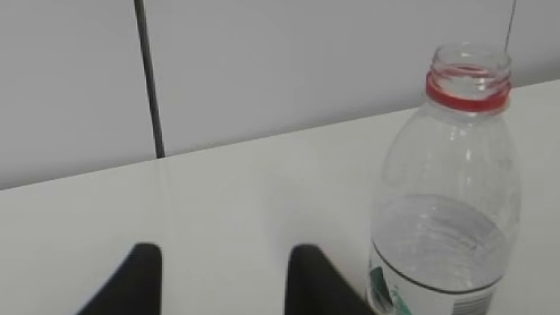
[request] Along the approach direction, how far is the bottle seen at (443, 267) past the fingertips?
Options: 24 millimetres | 203 millimetres | 49 millimetres | 100 millimetres
[reply] 100 millimetres
[request] What's the sideways correction so the jaws line up with the bottle seen at (443, 267)?
Options: 92 millimetres to the left | 92 millimetres to the right
[reply] 92 millimetres to the right
